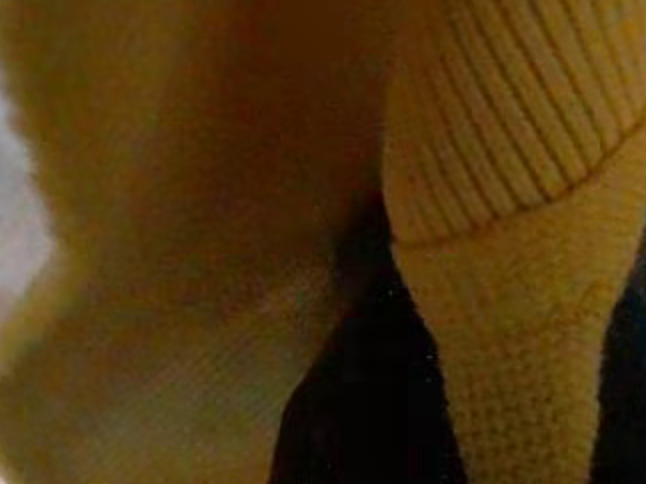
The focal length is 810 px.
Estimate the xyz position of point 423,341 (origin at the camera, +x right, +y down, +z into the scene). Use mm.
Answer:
(8, 8, 66)

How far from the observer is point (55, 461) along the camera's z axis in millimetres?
118

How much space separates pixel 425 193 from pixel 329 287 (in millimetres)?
37

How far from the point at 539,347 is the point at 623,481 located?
0.040 feet

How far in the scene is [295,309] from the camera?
0.311 feet

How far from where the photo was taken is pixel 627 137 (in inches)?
2.13

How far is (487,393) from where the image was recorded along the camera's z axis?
0.055 meters

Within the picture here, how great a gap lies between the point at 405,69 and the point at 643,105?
0.017 m

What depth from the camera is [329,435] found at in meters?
0.062

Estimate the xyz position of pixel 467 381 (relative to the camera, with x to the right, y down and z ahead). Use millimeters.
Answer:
(10, 10, 55)

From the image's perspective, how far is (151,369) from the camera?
10.3cm

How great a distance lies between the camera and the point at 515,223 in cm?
5.3

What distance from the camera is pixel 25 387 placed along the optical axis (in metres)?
0.127

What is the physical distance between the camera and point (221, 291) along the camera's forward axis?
0.330 feet

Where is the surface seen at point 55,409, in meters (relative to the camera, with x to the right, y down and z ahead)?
(-0.037, 0.023, 0.117)
